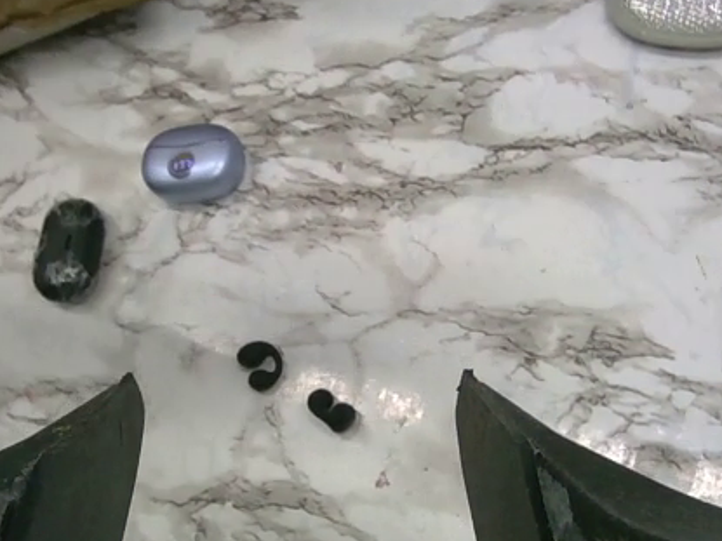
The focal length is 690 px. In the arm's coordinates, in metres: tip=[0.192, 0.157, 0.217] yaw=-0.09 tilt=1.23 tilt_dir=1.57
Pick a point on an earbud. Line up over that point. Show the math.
Earbud: at (256, 352)
Spot straight below the gripper: (418, 489)
Offset right in the picture: about -0.083 m
Offset up in the picture: about 0.075 m
Picture right, in the arm's axes = (cos(yaw), sin(yaw)) = (cos(-0.09), sin(-0.09)) = (0.996, -0.090)
Picture up, in the arm's axes = (-sin(yaw), cos(yaw)) = (0.090, 0.996)
Move = offset right * picture right + offset up * picture up = -0.083 * (0.996, -0.090) + 0.075 * (0.090, 0.996) = (-0.076, 0.082) m
Goal = tip + move = (0.192, 0.157) + (-0.076, 0.082) = (0.116, 0.239) m
Length of the move = sqrt((-0.076)^2 + 0.082^2) = 0.112 m
Lined up before moving (within 0.02 m)? 0.112 >= 0.02, so no
